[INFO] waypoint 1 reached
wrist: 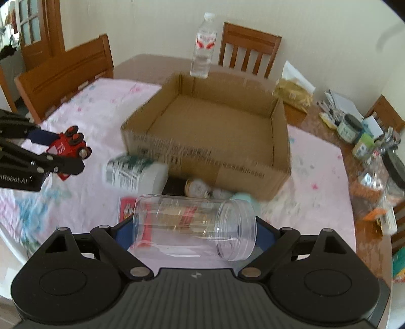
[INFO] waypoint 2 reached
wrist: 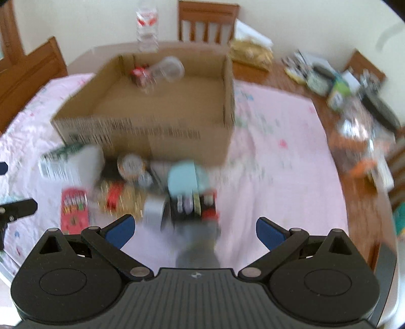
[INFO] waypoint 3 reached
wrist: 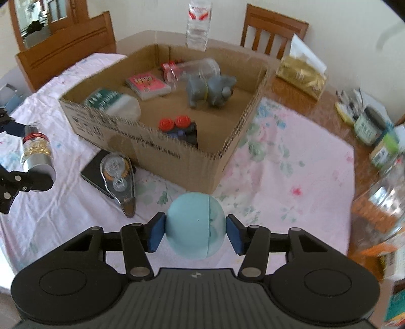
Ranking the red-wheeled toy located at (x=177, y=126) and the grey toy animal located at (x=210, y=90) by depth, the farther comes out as the grey toy animal.
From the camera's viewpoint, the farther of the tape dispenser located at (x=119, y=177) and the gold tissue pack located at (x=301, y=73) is the gold tissue pack.
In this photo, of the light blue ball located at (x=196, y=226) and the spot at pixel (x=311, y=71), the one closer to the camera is the light blue ball located at (x=196, y=226).
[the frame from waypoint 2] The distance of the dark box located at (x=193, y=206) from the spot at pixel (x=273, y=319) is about 14 centimetres.
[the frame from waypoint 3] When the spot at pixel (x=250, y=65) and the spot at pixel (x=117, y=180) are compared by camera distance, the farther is the spot at pixel (x=250, y=65).
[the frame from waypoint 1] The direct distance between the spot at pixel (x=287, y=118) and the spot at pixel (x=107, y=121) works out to 46 centimetres.
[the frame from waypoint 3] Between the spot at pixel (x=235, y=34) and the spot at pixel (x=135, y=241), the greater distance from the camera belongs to the spot at pixel (x=235, y=34).
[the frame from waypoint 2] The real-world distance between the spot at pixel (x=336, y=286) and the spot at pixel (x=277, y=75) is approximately 55 centimetres.
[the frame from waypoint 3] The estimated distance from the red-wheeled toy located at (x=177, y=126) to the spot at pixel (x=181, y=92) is 12 centimetres.
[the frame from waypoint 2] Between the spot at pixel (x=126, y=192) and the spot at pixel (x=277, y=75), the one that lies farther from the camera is the spot at pixel (x=277, y=75).
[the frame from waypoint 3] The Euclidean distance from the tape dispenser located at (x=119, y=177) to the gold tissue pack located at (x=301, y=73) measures 45 centimetres.
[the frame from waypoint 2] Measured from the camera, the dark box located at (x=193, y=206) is 18 centimetres away.
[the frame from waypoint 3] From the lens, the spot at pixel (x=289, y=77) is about 39 centimetres away.
